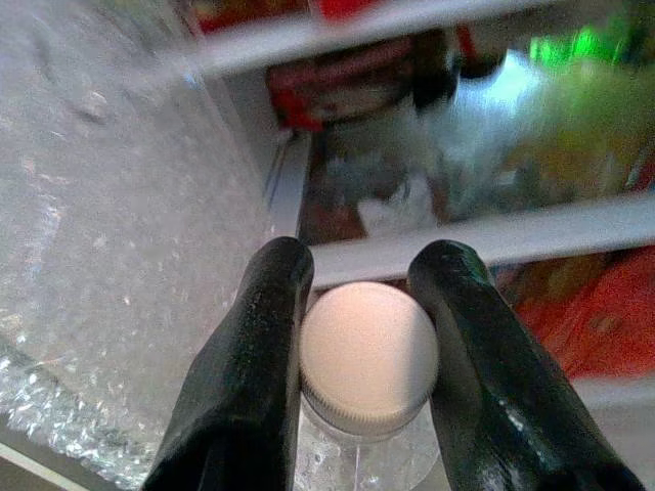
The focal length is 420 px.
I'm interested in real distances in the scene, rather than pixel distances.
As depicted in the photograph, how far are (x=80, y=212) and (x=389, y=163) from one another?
381 mm

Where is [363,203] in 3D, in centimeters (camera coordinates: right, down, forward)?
(3.1, -3.9, 39.8)

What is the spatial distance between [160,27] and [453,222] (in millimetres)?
342

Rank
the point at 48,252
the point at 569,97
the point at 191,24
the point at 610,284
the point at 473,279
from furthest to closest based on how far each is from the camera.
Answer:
the point at 569,97 → the point at 610,284 → the point at 191,24 → the point at 48,252 → the point at 473,279

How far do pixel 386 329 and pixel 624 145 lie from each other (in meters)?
0.471

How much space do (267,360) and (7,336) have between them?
128 millimetres

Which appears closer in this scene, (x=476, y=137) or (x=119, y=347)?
(x=119, y=347)

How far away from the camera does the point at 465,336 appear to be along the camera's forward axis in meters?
0.067

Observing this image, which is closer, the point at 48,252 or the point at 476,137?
the point at 48,252

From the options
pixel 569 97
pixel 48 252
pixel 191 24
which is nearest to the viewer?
pixel 48 252

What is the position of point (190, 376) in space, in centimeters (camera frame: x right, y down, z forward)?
(-2.2, 2.1, 6.5)

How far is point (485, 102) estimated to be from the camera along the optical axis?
517 millimetres

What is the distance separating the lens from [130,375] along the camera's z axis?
180 millimetres

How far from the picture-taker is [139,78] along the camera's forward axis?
7.27 inches

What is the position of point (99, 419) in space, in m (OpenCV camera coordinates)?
(-0.101, 0.077, 0.180)

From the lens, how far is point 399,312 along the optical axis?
0.274 feet

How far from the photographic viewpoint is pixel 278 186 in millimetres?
431

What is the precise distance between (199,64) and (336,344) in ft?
0.541

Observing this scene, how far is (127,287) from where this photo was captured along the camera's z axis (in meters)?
0.172

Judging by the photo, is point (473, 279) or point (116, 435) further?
point (116, 435)

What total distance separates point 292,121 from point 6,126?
15.47 inches

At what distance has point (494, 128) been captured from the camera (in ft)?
1.642

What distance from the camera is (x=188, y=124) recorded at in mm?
208
